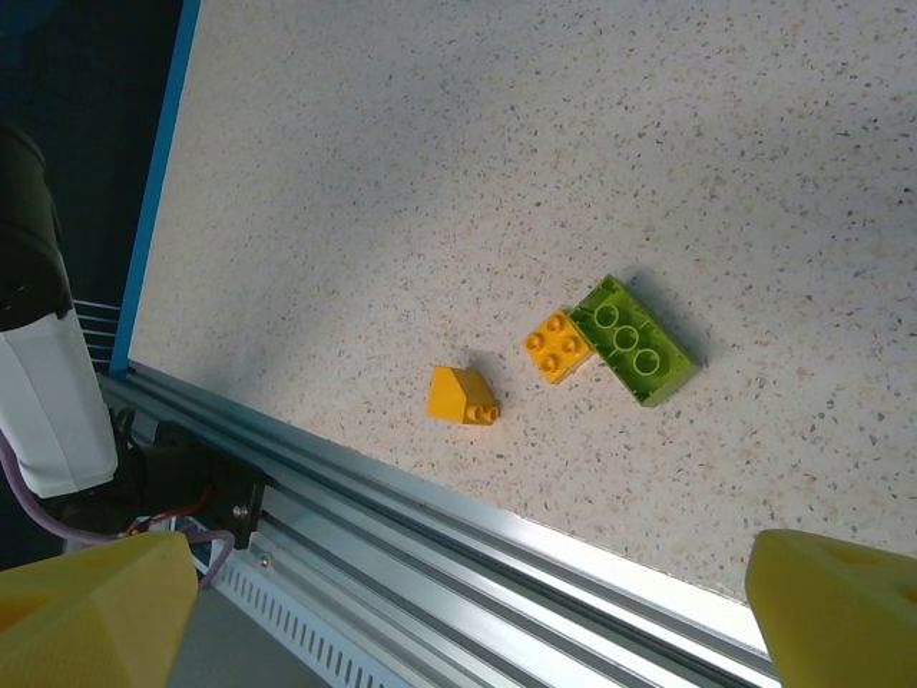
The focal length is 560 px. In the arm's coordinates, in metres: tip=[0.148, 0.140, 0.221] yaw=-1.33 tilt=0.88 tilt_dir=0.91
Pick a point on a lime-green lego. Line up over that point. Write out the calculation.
Lime-green lego: pixel (645, 357)
Where the gripper would land: (745, 490)
Gap right in the picture ≈ -0.036 m
Gap up in the picture ≈ 0.064 m
Picture right, in the arm's axes = (cos(yaw), sin(yaw)) = (cos(-1.33), sin(-1.33)) = (0.238, -0.971)
Picture up, in the arm's axes = (-sin(yaw), cos(yaw)) = (0.971, 0.238)
Move = gap right × picture right + gap up × picture up = -0.036 × (0.238, -0.971) + 0.064 × (0.971, 0.238) = (0.054, 0.050) m
Target = tip + move = (0.148, 0.140) + (0.054, 0.050) = (0.202, 0.190) m
Length of the move = √(0.054² + 0.050²) = 0.074 m
Lined up before the move (within 0.02 m)? 0.074 ≥ 0.02, so no
